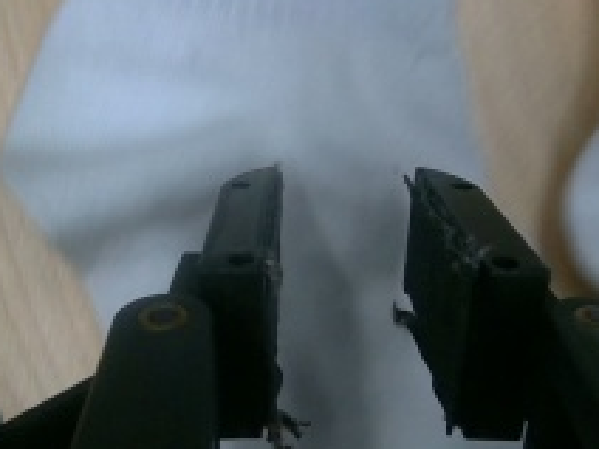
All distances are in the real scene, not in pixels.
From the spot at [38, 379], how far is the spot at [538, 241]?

~101 millimeters

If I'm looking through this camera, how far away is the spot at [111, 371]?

~62 millimeters

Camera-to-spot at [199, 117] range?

~116 millimeters

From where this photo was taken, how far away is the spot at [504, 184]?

~126 millimeters

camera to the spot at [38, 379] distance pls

~115 millimeters

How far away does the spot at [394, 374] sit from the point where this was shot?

~99 millimeters

